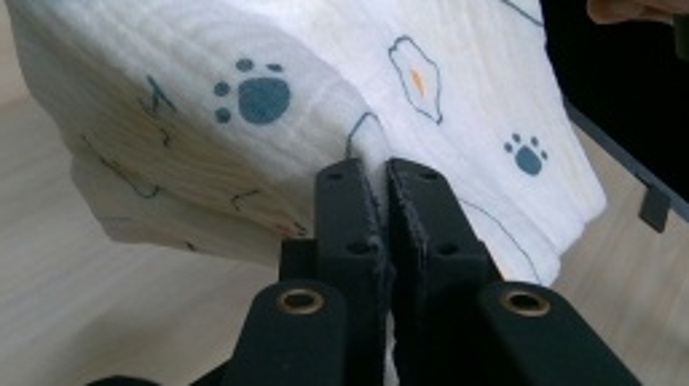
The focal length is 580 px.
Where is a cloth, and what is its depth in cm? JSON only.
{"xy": [247, 49], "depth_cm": 11.9}
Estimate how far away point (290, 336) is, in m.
0.064
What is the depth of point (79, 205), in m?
0.288
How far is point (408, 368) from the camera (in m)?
0.083
